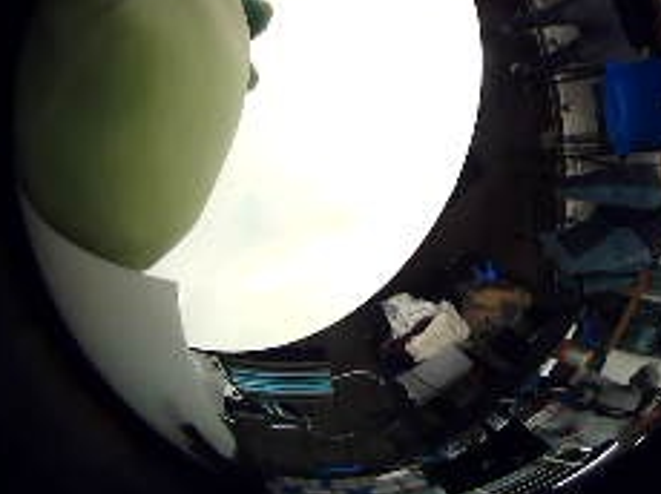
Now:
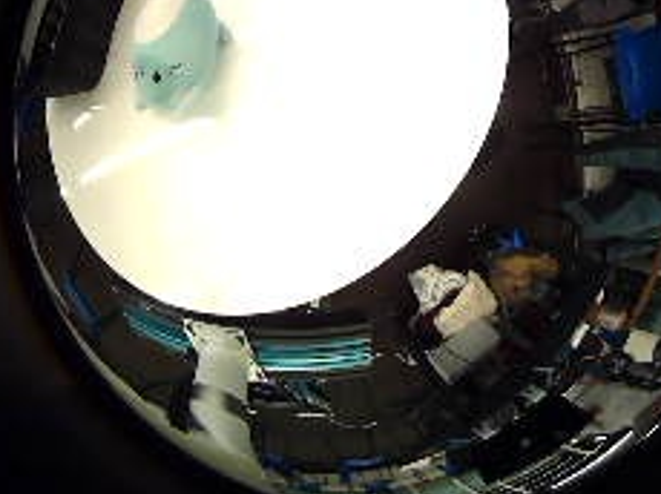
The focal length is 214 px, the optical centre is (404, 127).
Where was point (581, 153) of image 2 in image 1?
[561, 185]
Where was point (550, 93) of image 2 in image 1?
[534, 120]
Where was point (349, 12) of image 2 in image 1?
[294, 86]
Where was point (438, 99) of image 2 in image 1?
[389, 177]
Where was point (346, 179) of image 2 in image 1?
[292, 256]
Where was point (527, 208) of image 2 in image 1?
[506, 235]
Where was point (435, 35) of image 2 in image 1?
[391, 107]
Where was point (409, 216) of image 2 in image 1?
[356, 287]
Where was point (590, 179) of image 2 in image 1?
[571, 208]
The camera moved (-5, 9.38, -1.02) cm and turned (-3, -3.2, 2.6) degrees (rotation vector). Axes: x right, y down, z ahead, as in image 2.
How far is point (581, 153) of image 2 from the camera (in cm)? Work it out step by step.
Match in image 1: (561, 185)
Lens distortion: too large to triangulate
Depth ≈ 99.2 cm
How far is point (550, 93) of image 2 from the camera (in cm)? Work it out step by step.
Match in image 1: (534, 120)
Lens distortion: too large to triangulate
Depth ≈ 166.2 cm
